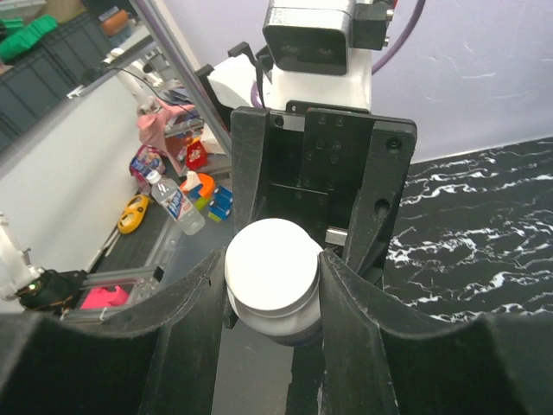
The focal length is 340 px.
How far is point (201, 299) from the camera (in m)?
0.096
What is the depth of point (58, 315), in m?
0.878
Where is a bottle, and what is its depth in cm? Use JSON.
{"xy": [166, 190], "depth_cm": 83.9}
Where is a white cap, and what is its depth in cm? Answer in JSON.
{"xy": [271, 258], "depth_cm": 13.6}
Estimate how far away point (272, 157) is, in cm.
21.9
